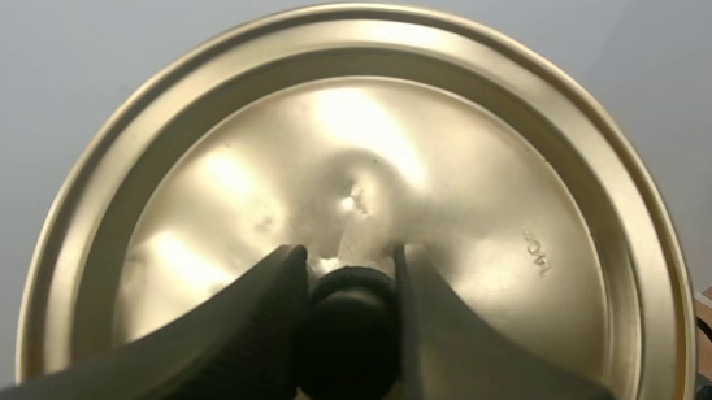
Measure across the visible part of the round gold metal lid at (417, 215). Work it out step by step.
Actual span ≈ 15.9 cm
Edges: (70, 175), (677, 245)
Apparent span = √((677 − 70)² + (245 − 175)²) = 611 px
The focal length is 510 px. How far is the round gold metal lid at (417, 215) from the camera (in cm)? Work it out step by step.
Depth = focal length × actual span / apparent span = 510 × 15.9 / 611 = 13.3 cm
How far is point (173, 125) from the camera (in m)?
0.139
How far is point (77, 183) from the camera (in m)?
0.134
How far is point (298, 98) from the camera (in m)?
0.147
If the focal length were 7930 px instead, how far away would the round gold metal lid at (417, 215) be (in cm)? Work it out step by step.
Depth = focal length × actual span / apparent span = 7930 × 15.9 / 611 = 206.4 cm
